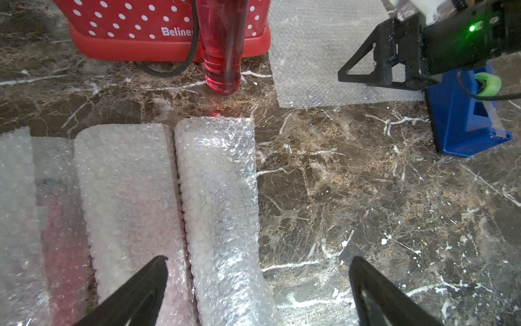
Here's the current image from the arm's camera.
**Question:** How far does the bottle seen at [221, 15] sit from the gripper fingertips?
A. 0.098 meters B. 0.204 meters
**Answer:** B.

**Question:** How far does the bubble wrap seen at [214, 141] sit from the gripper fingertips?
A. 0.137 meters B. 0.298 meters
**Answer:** A.

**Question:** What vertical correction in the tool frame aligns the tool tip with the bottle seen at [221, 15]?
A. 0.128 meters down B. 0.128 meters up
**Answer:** B.

